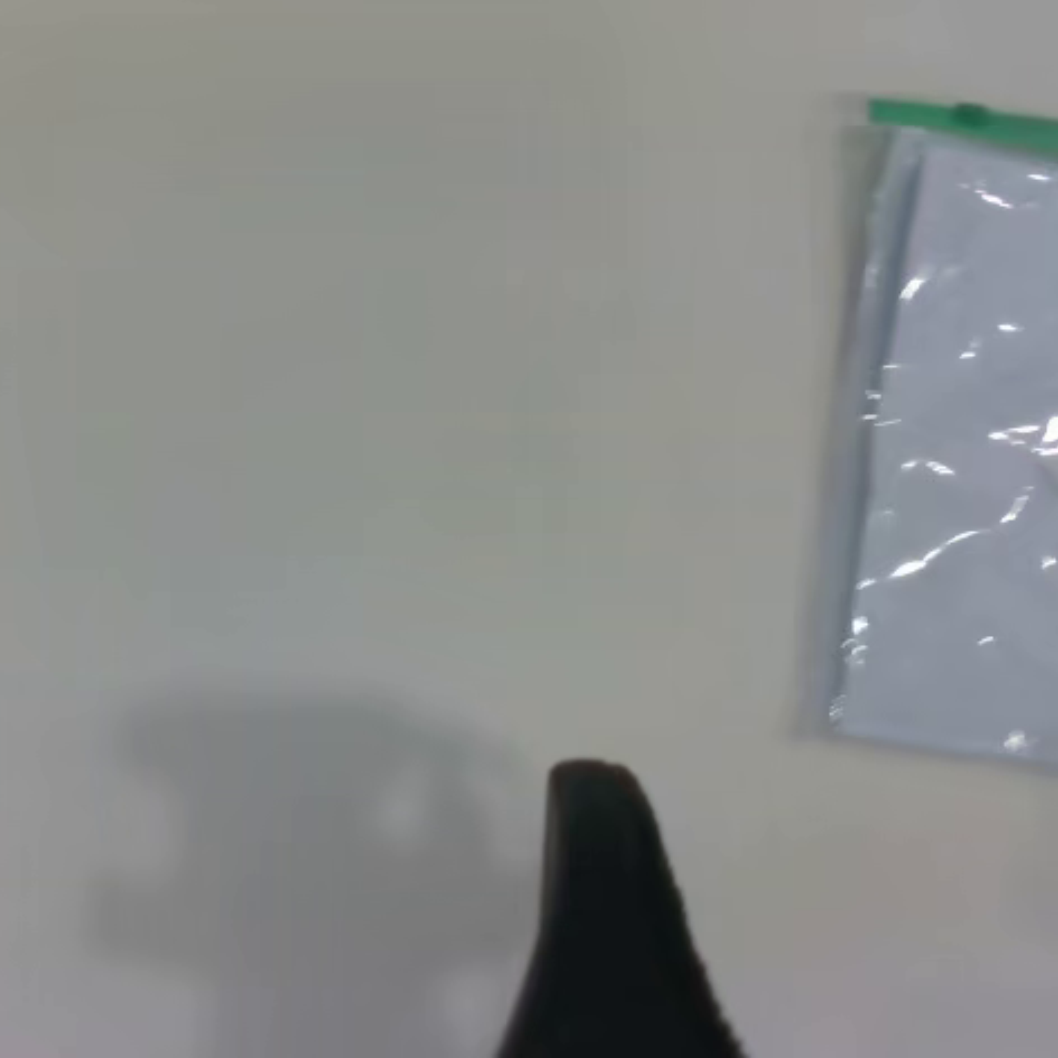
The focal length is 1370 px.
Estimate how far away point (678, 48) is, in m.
0.54
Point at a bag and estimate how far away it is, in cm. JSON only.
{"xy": [969, 431], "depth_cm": 51.1}
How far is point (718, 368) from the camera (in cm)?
51.8
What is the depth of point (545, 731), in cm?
49.3
